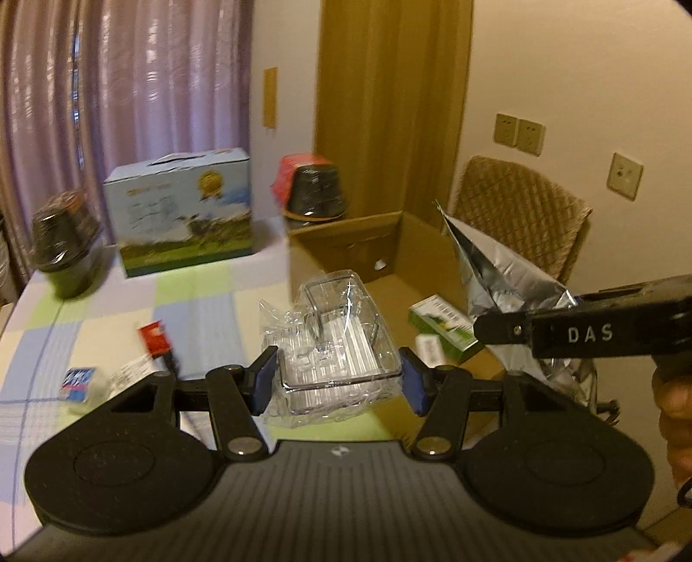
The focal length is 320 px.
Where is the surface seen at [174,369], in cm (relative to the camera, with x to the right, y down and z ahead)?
(-21.9, 12.5, 37.5)

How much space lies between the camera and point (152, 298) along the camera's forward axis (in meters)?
0.501

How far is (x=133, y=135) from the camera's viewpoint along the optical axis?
1.140 metres

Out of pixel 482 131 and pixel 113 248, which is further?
pixel 482 131

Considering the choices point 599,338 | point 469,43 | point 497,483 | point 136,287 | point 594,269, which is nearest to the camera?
point 497,483

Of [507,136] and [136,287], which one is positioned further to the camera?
[507,136]

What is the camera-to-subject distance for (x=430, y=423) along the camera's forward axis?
0.069m

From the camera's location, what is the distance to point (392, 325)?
19.46 inches

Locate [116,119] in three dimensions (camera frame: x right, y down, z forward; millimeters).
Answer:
(-985, -685, 1044)

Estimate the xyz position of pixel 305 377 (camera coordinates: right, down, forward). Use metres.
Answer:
(-0.016, 0.045, 0.139)

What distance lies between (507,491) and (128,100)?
161.1 centimetres

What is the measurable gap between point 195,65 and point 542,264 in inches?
59.25

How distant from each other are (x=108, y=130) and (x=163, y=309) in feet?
3.757

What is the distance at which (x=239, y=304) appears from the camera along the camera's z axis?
0.512 meters

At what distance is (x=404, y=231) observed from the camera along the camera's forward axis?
551 millimetres

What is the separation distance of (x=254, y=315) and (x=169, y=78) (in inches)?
48.93

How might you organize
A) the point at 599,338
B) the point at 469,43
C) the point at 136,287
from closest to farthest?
1. the point at 599,338
2. the point at 136,287
3. the point at 469,43

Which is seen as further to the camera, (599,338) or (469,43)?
(469,43)

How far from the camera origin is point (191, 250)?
1.892ft

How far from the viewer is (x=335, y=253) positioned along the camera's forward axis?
1.676ft

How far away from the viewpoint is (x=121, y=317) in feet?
1.478

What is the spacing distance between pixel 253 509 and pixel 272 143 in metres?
1.158

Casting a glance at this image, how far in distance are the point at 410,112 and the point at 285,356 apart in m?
0.861
